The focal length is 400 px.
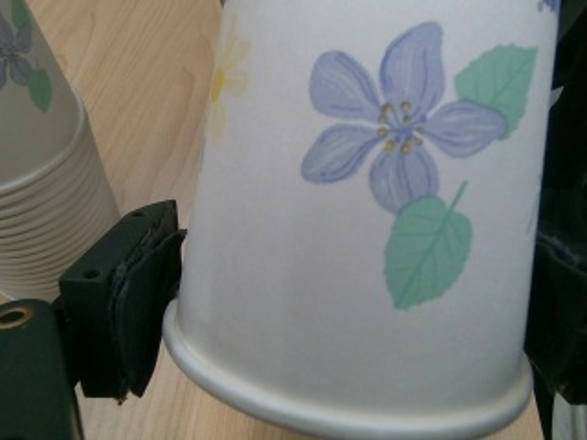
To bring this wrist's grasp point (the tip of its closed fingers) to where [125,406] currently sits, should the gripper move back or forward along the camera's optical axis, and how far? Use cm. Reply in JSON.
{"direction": "forward", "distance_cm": 7.4}

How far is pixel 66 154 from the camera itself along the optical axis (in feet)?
0.488

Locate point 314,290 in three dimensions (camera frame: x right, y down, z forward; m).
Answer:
(0.003, 0.011, 0.060)

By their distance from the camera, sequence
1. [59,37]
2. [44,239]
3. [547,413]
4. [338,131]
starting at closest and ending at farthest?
[338,131], [44,239], [547,413], [59,37]

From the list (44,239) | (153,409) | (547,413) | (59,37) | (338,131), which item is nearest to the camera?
(338,131)

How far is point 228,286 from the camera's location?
65mm

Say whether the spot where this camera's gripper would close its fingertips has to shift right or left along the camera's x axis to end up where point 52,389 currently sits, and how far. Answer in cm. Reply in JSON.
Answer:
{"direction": "left", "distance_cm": 3.7}

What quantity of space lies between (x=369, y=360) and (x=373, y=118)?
36 mm

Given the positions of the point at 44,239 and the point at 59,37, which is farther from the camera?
the point at 59,37

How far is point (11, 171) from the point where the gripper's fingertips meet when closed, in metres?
0.107

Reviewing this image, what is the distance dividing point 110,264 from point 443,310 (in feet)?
0.175

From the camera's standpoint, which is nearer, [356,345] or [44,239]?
[356,345]

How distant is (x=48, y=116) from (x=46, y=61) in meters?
0.018

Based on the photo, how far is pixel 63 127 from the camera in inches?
5.68

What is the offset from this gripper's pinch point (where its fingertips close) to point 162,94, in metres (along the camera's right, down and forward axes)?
(-0.110, -0.100, 0.196)

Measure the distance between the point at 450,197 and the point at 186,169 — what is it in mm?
234

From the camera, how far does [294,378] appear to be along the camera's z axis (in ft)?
0.203

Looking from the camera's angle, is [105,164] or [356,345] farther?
[105,164]

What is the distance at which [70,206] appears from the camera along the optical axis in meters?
0.163

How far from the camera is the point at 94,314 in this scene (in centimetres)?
6.3

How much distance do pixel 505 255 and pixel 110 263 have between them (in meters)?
0.064

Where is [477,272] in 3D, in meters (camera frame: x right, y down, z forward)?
(0.029, 0.008, 0.062)

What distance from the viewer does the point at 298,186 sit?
5.9 cm

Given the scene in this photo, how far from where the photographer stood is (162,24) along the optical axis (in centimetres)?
35.9

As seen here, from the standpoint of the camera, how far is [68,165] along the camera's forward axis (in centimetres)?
15.1

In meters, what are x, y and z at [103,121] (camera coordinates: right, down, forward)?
(-0.136, -0.070, 0.282)

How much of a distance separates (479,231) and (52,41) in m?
0.376
